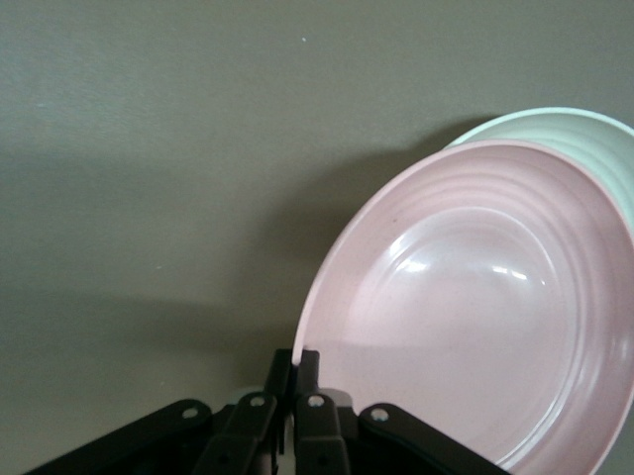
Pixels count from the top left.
(1) I'm wondering how far the surface at (554,295) is from the pink plate @ (476,307). I need it in m. Digits only.
Solution: 0.042
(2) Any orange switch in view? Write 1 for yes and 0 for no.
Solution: 0
